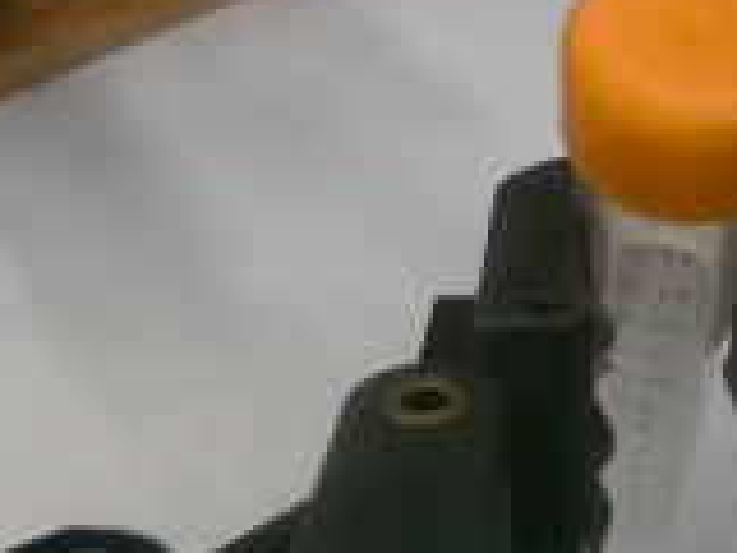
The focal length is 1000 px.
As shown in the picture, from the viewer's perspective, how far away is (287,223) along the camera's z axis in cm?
28.3

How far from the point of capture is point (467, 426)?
0.226ft

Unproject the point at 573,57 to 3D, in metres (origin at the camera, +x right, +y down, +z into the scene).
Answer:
(0.013, -0.014, 0.060)

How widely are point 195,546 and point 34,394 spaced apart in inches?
2.34

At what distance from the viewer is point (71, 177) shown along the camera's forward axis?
0.303 meters

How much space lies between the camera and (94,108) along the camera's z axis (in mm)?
319

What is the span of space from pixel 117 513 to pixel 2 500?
2.6cm

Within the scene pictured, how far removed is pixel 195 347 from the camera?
10.27 inches

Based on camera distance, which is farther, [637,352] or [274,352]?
[274,352]

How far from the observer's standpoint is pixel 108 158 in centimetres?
30.6

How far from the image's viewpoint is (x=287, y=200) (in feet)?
0.943

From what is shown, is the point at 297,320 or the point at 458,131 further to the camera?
the point at 458,131

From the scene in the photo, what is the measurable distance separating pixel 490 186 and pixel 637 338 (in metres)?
0.202

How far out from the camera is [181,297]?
0.271 meters

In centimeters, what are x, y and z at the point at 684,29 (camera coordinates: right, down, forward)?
(1.9, -1.5, 5.8)

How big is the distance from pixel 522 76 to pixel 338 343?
0.110 metres

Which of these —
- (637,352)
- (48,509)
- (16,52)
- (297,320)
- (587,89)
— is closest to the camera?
(587,89)
